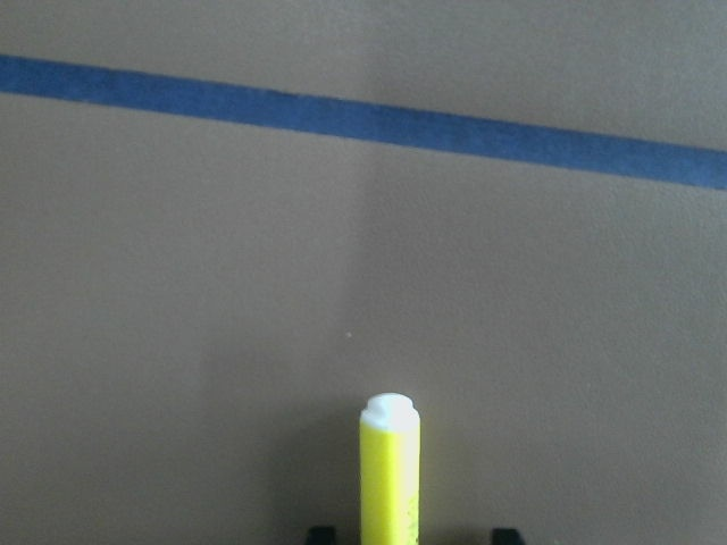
The distance from the camera to the spot at pixel [336, 424] comes out to 5.9 inches.
The distance from the camera to the spot at pixel [289, 179] comes out to 5.8 inches.
The distance from the camera to the spot at pixel [61, 22] comes out to 5.7 inches.
The distance from the camera to the spot at pixel [11, 445] comes out to 6.0 inches.
